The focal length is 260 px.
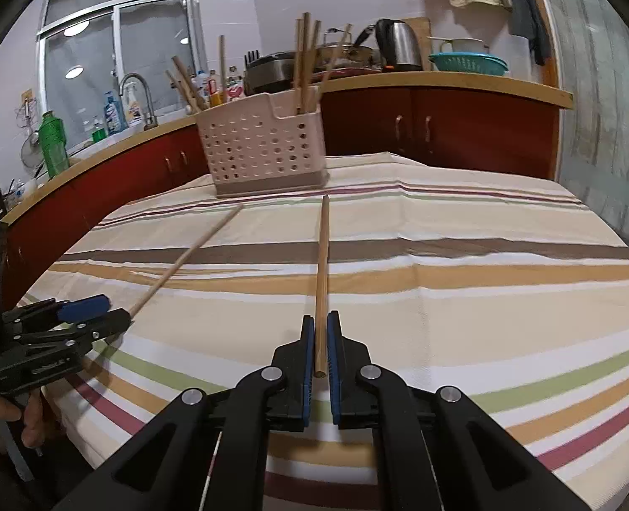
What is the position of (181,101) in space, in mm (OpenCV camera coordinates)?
(-819, -946, 1216)

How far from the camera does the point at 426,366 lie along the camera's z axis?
115mm

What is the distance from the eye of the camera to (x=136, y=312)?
185mm

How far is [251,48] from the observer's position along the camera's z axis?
4.347 feet

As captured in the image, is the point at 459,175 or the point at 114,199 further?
the point at 114,199

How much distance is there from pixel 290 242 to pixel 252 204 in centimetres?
13.2

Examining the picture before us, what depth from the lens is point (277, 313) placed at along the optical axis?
166 mm

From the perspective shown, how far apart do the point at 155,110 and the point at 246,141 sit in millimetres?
1433

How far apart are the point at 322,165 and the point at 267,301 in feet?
0.78

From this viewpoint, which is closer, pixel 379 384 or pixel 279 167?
pixel 379 384

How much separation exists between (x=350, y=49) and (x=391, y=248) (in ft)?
3.13

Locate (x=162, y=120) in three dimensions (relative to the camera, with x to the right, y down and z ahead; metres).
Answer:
(-0.869, -0.770, 1.132)

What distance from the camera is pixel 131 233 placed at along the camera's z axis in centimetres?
35.3

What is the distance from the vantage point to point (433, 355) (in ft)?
0.39

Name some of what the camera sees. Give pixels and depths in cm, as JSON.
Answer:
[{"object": "utensil holder", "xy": [263, 153], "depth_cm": 33.9}]

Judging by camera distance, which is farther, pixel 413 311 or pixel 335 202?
pixel 335 202

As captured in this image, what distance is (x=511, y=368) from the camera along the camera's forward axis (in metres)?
0.10

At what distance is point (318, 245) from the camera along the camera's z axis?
227mm
